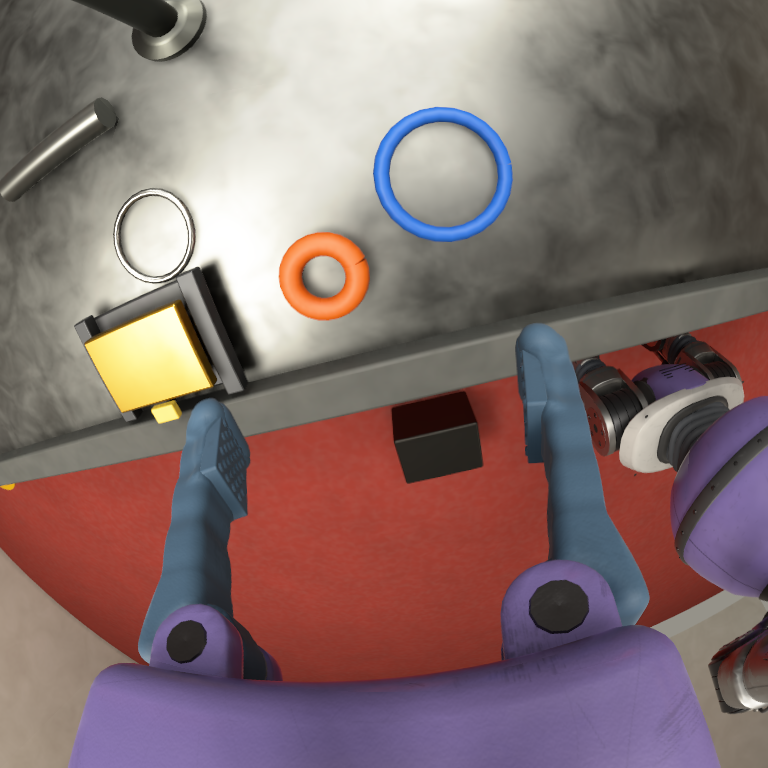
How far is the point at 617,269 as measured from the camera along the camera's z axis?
1.155 feet

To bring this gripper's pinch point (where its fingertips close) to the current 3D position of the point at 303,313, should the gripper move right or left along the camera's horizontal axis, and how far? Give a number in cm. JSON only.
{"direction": "left", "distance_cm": 7.0}

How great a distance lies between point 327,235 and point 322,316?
0.243 feet

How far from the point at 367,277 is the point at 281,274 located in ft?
0.25

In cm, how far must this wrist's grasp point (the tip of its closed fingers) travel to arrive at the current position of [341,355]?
26.5

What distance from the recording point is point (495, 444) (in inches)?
64.74

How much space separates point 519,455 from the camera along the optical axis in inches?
66.29

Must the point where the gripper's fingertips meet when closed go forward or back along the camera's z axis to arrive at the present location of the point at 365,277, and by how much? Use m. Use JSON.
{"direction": "forward", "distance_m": 0.202}

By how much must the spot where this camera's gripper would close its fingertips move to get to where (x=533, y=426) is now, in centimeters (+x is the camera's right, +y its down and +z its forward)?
(4.3, 0.7, -3.9)

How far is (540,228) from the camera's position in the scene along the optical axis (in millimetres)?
333

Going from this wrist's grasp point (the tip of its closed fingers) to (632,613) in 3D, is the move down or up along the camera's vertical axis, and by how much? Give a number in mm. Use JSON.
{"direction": "down", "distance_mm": 33}

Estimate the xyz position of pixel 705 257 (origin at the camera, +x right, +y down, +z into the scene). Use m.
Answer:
(0.382, -0.150, 0.339)

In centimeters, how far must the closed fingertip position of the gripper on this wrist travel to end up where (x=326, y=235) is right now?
23.0

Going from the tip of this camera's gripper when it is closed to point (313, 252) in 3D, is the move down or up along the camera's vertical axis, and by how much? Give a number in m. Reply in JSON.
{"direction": "up", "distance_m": 0.118}

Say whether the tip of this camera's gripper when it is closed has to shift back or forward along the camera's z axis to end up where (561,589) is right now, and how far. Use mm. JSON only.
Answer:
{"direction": "back", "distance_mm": 86}

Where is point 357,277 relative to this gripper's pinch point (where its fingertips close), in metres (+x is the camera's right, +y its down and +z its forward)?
(-0.019, -0.097, 0.199)

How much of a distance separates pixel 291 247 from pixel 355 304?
0.08m

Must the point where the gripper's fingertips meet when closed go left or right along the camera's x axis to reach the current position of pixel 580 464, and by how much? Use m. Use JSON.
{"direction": "right", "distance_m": 0.045}

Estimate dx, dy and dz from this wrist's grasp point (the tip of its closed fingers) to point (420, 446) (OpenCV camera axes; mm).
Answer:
(131, 214, 1217)

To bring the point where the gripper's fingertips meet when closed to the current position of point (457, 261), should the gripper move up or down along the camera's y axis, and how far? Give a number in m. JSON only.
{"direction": "up", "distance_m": 0.118}
